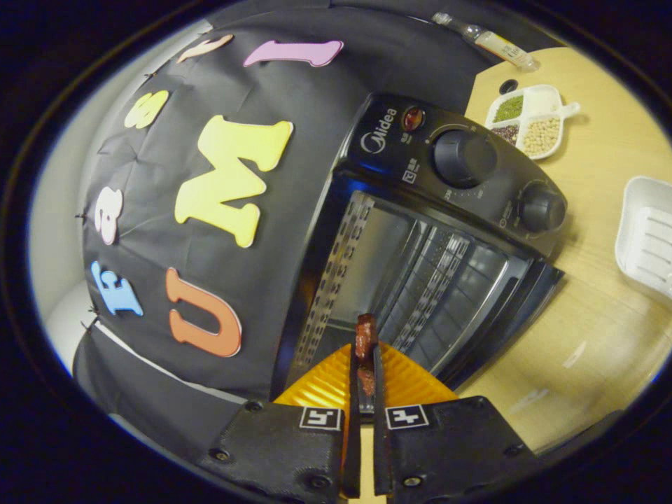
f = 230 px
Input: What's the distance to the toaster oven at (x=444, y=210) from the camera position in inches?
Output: 4.4 inches.
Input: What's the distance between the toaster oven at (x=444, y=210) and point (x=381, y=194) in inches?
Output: 1.4 inches.
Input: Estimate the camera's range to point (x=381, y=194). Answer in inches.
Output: 4.4 inches.
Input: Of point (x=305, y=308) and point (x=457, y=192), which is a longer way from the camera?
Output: Point (x=305, y=308).
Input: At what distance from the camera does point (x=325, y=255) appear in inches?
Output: 4.7 inches.
